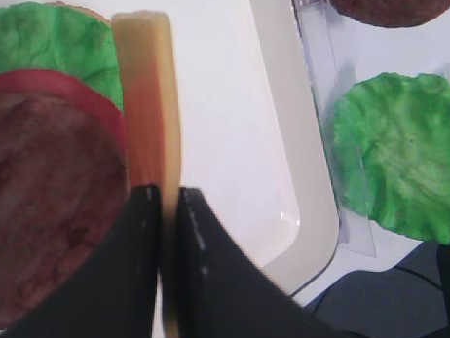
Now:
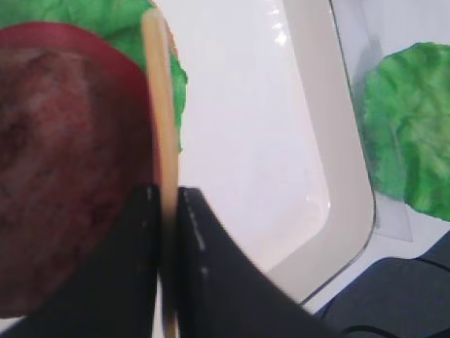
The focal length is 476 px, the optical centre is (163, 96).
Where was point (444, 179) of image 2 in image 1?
[408, 199]
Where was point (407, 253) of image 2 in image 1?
[376, 267]
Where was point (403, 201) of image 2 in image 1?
[371, 218]
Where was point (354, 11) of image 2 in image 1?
[327, 40]
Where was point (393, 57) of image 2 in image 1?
[362, 85]
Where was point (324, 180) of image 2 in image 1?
[296, 199]
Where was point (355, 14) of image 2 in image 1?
[328, 43]
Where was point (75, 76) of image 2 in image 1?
[55, 119]
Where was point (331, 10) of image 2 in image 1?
[301, 44]
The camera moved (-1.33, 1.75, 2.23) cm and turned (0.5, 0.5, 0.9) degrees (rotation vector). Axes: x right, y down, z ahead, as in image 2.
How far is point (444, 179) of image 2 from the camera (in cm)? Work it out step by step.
Match in image 1: (408, 199)
Lens distortion: small
With the camera's turn undone = (408, 199) rotated by (-0.5, -0.5, -0.9) degrees = (405, 199)
Shift in x = 405 - 444 = -39 px
Pixels from centre = 405 - 163 = 242 px
Depth = (focal length · move right - pixels from centre · move ahead) / shift = (476 · (-1.33) - 242 · 2.23) / (-39) = (-633.08 - 539.66) / (-39) = -1172.74 / (-39) = 30.1 cm
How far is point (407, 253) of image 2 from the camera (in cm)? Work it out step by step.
Match in image 1: (376, 267)
Lens distortion: small
With the camera's turn undone = (376, 267) rotated by (-0.5, -0.5, -0.9) degrees = (374, 268)
Shift in x = 374 - 407 = -33 px
Pixels from centre = 374 - 163 = 211 px
Depth = (focal length · move right - pixels from centre · move ahead) / shift = (476 · (-1.33) - 211 · 2.23) / (-33) = (-633.08 - 470.53) / (-33) = -1103.61 / (-33) = 33.4 cm
